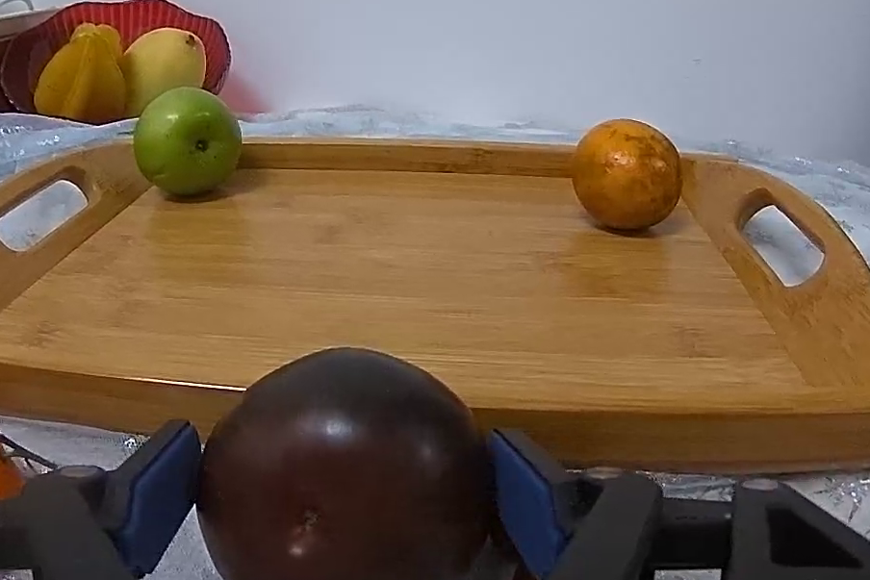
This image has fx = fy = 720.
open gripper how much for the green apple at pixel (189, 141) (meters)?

0.059 meters

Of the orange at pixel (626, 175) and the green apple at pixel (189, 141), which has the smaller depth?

the orange

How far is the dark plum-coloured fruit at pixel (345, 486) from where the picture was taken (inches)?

4.4 inches

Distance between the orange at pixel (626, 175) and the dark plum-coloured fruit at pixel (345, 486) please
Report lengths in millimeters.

234 millimeters

